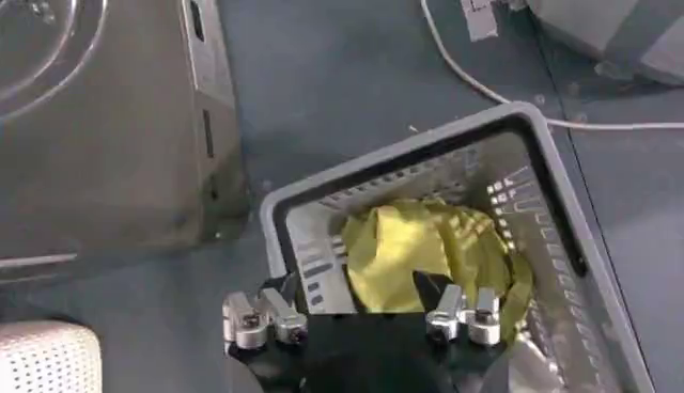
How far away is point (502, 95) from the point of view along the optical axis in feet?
1.59

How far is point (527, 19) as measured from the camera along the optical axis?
1.585 ft

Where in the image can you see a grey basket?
[556,202]

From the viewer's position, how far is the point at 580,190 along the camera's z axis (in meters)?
0.45
